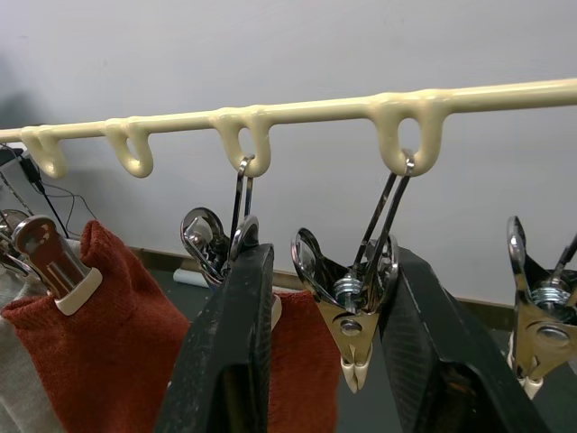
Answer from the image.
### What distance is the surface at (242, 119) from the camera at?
about 0.099 m

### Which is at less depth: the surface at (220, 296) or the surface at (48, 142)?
the surface at (220, 296)

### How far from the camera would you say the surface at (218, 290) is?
about 0.075 m

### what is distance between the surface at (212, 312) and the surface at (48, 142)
about 0.103 m

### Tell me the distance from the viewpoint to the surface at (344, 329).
about 0.094 m

